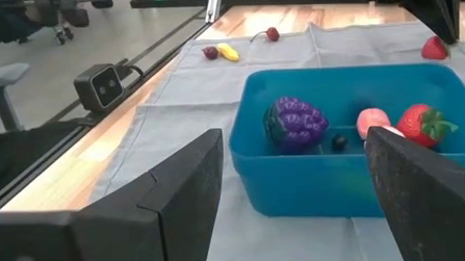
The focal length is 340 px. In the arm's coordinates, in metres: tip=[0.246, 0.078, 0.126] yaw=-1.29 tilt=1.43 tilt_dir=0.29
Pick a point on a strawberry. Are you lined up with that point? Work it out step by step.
Strawberry: at (427, 124)
Going straight down, the gripper lands: below the image
Gap right in the image ~ 0.121 m
Gap up in the image ~ 0.145 m
Image right, in the arm's axes = (cos(yaw), sin(yaw)) = (cos(-1.29), sin(-1.29)) = (0.277, -0.961)
Image up, in the arm's axes = (-sin(yaw), cos(yaw)) = (0.961, 0.277)
Move = gap right * image right + gap up * image up = 0.121 * (0.277, -0.961) + 0.145 * (0.961, 0.277) = (0.173, -0.076) m
Goal = tip + move = (0.246, 0.078) + (0.173, -0.076) = (0.419, 0.002) m
Length of the move = sqrt(0.173**2 + (-0.076)**2) = 0.189 m
Lined up (within 0.02 m)? 0.189 >= 0.02, so no
